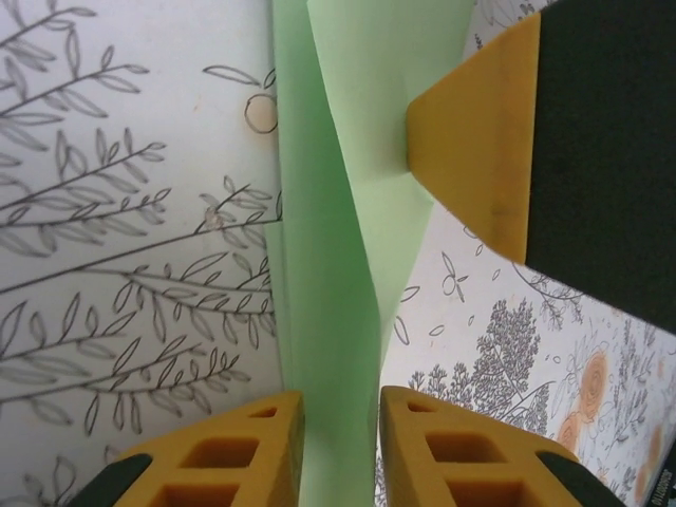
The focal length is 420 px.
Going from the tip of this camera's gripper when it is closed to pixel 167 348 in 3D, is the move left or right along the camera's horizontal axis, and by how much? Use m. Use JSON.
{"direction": "left", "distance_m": 0.033}

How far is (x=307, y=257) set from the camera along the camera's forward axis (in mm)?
94

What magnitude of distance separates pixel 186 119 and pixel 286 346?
0.170 ft

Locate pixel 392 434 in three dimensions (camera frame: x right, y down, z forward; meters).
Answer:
(0.011, 0.034, 0.077)

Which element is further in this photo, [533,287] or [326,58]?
[533,287]

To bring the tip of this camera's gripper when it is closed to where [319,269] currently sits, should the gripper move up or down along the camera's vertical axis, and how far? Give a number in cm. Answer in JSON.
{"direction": "up", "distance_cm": 3.1}

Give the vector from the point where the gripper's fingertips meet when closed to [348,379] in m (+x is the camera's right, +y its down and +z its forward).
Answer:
(0.002, -0.005, 0.006)

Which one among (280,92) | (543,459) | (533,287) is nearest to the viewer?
(543,459)

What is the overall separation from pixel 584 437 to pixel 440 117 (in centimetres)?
23.1

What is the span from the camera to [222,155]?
8.1 centimetres

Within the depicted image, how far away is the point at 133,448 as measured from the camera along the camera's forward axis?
0.065 metres

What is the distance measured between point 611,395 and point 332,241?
0.248 metres

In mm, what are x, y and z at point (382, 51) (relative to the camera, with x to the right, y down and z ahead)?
(12, -50, 101)

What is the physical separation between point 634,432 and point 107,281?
36.1 cm

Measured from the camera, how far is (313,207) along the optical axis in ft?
0.305

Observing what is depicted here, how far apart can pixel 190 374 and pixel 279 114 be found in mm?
56

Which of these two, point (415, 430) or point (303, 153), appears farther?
point (303, 153)

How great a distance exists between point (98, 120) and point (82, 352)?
38 mm

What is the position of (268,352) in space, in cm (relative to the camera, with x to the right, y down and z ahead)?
(-1.4, 2.2, 9.1)

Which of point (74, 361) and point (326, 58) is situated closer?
point (74, 361)

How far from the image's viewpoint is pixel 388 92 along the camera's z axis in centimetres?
10.2

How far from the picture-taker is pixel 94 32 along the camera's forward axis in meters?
0.066

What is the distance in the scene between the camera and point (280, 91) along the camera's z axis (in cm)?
8.7

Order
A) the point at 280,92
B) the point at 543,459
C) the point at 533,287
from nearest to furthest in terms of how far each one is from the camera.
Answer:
the point at 543,459 < the point at 280,92 < the point at 533,287

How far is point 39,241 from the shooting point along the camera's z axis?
0.063m

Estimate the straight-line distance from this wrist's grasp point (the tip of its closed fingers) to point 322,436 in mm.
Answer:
11

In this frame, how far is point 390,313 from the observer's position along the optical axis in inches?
4.49
